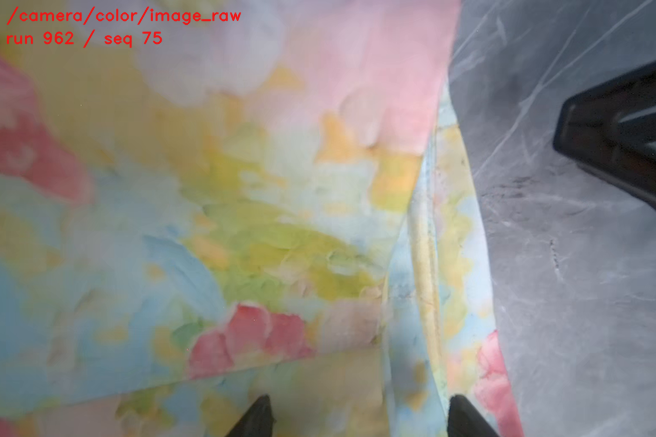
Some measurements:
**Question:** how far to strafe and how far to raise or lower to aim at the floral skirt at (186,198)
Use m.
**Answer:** left by 0.058 and up by 0.059

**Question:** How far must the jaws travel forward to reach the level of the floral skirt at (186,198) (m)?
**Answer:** 0.032

